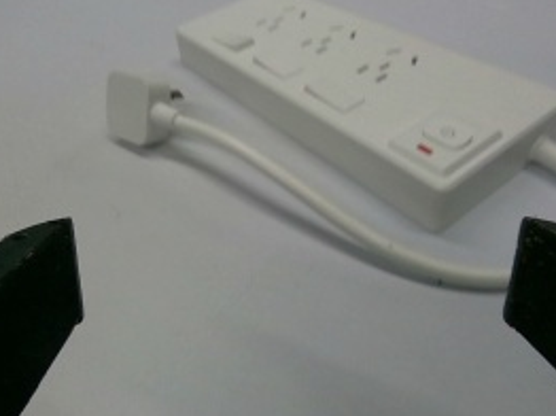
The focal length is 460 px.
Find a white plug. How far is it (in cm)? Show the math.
Location: (143, 113)
Edges: (134, 145), (146, 78)
Size in pixels = √((146 − 134)² + (145 − 78)²) = 68 px
Actual size ≈ 3.7 cm
Depth = focal length × actual size ÷ size in pixels = 460 × 3.7 ÷ 68 = 25.0 cm
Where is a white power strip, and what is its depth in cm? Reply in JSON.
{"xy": [427, 122], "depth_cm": 19.9}
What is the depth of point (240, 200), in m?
0.215
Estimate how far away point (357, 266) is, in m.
0.181
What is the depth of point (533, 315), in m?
0.087
